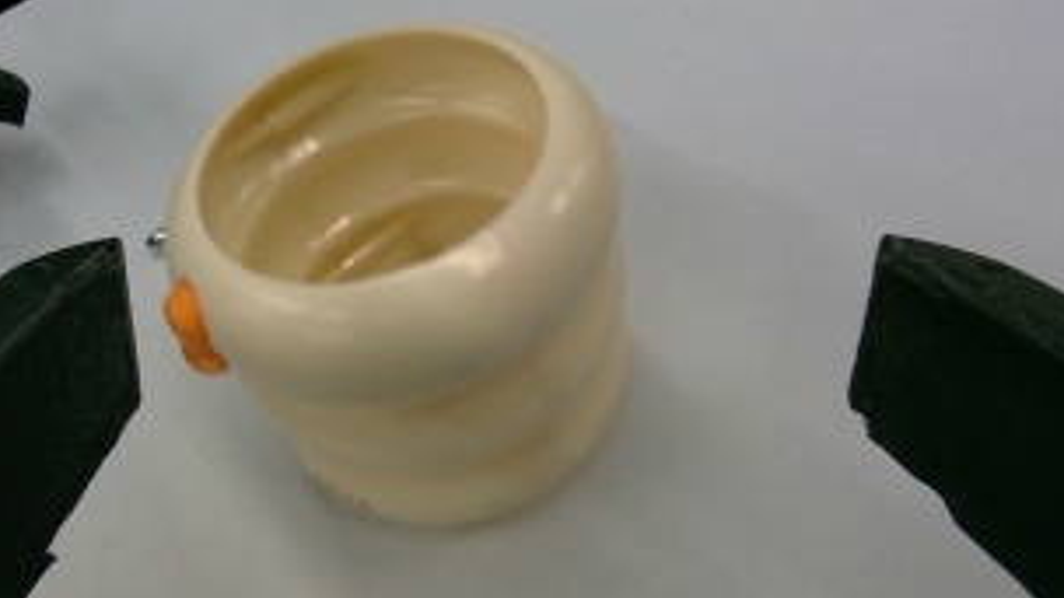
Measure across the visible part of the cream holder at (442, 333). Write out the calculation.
True span ≈ 12.4 cm
Edges: (381, 31), (410, 523)
Apparent span = √((410 − 381)² + (523 − 31)²) = 493 px
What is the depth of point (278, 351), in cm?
14.2
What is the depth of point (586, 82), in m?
0.311
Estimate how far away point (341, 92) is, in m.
0.202
